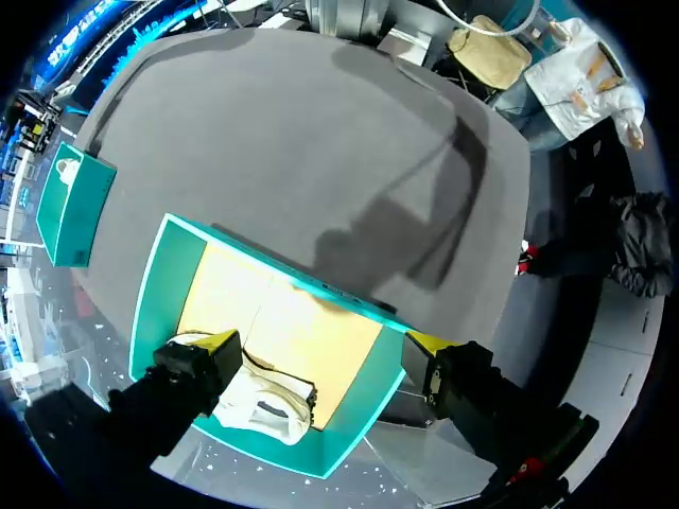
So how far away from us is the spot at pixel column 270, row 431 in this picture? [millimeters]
265
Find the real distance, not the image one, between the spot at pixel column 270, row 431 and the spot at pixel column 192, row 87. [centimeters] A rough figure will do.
79
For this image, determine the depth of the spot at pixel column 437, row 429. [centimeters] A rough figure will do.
37
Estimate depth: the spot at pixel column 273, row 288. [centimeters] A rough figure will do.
37
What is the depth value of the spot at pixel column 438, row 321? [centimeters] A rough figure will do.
39
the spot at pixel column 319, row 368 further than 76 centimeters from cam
no
